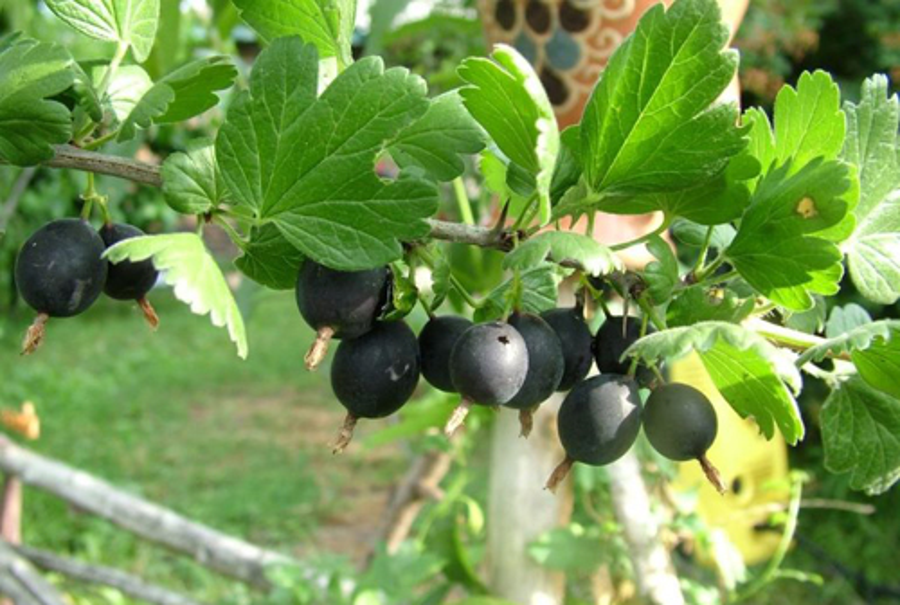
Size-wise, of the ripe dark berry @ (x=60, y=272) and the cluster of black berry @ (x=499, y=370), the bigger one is the cluster of black berry.
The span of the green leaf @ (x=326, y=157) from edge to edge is 3.9 cm.
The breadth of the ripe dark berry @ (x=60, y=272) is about 1.5 cm.
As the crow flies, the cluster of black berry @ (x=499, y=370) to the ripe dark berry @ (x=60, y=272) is 7.7 cm.
